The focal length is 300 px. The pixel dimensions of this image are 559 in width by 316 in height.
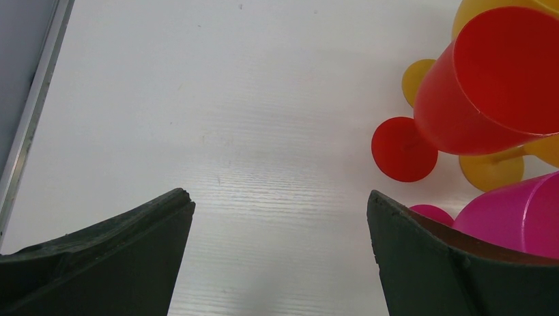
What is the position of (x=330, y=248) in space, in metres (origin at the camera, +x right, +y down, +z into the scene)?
(0.051, 0.091, 0.296)

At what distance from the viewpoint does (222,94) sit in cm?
33.2

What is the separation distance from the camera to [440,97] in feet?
0.590

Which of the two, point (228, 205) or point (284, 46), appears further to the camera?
point (284, 46)

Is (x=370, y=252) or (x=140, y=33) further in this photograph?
(x=140, y=33)

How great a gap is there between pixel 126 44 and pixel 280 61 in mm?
178

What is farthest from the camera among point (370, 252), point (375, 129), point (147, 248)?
point (375, 129)

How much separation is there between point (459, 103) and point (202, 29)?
294 mm

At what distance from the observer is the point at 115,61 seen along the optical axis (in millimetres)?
337

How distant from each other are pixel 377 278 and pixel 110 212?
27.5cm

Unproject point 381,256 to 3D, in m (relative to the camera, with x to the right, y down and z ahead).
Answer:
(0.043, 0.041, 0.122)

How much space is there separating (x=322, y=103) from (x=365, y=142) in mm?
65

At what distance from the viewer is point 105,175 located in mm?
306

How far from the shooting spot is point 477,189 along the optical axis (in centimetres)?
31.6

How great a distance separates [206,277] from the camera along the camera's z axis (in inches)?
11.25

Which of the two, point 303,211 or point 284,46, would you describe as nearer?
point 303,211

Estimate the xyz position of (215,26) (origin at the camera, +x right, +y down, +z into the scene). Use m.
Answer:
(-0.076, -0.156, 0.352)

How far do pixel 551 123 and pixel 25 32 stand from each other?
1.703 ft

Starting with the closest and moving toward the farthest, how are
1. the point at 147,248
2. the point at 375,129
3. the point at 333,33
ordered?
the point at 147,248
the point at 375,129
the point at 333,33

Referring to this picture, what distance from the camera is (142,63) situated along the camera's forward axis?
338mm

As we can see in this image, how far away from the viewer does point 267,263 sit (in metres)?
0.290

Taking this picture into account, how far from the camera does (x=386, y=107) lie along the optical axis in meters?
0.334

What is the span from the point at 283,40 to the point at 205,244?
24.5 cm
